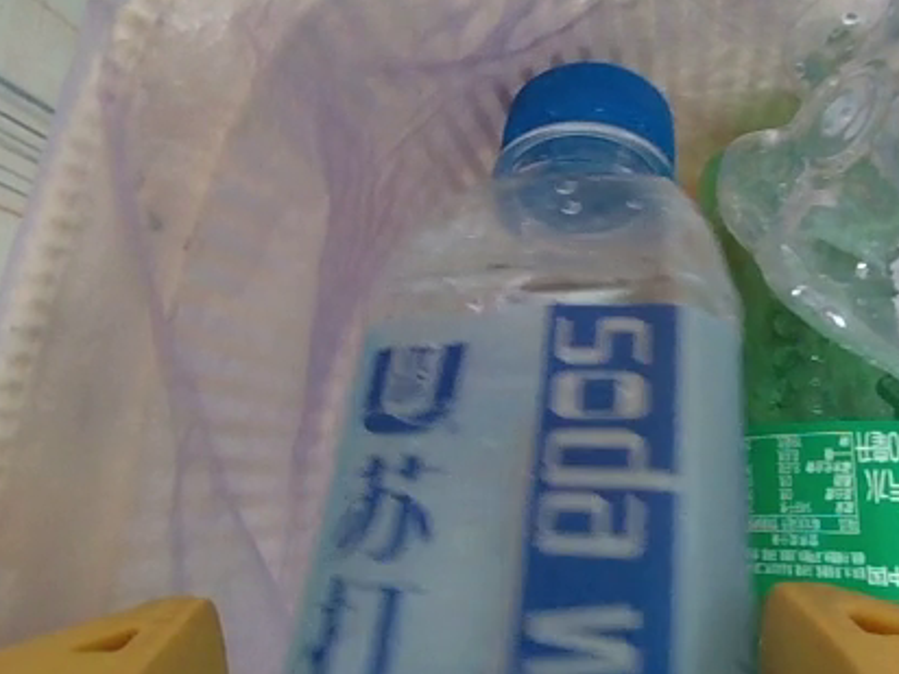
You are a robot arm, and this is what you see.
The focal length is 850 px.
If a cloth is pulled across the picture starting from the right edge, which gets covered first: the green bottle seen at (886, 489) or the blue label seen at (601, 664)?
the green bottle
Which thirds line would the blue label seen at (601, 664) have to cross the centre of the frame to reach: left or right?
left
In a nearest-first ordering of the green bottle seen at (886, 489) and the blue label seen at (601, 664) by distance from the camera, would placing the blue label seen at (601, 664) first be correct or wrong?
correct
